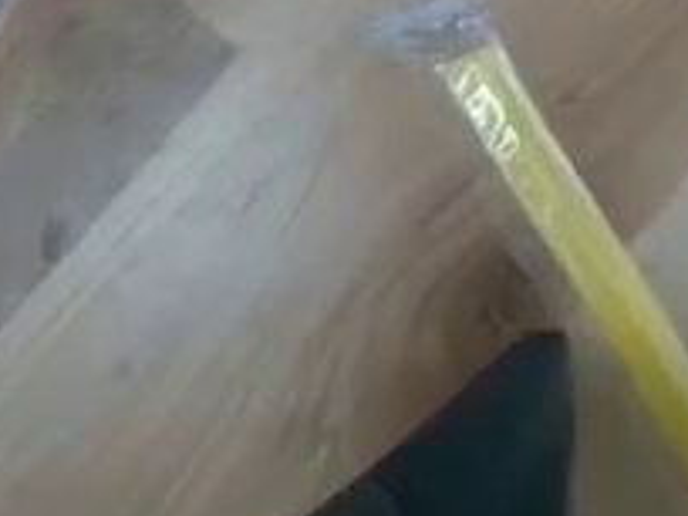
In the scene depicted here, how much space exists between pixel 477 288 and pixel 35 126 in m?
0.042

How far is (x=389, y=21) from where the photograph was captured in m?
0.102

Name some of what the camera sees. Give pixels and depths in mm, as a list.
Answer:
- yellow straw (605, 311): 98 mm

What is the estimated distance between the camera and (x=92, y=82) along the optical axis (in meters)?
0.104

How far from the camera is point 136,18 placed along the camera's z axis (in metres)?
0.104

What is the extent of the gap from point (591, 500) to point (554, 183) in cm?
2.9

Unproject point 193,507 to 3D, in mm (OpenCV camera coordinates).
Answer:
(-12, 21, 100)

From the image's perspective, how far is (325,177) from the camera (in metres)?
0.101

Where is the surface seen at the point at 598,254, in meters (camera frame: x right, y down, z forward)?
(0.023, 0.000, 0.098)

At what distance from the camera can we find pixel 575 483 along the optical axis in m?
0.100

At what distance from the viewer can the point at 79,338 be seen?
10.2 cm

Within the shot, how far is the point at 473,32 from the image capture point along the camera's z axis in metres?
0.101

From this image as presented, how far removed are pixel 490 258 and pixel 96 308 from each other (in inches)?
1.37

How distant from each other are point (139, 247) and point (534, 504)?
43 mm

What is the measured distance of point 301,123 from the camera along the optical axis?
0.334ft
